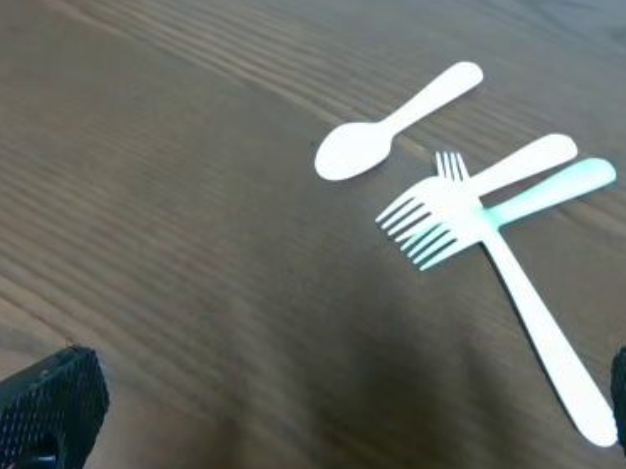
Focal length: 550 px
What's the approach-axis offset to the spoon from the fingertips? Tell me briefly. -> Around 25 cm forward.
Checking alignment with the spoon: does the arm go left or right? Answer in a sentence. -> It's right for the spoon.
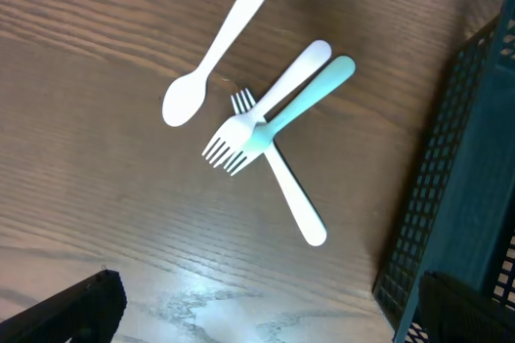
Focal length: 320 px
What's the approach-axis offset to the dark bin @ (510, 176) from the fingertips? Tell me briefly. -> Around 21 cm forward.
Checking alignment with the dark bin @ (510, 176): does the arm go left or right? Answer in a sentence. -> It's right for the dark bin @ (510, 176).
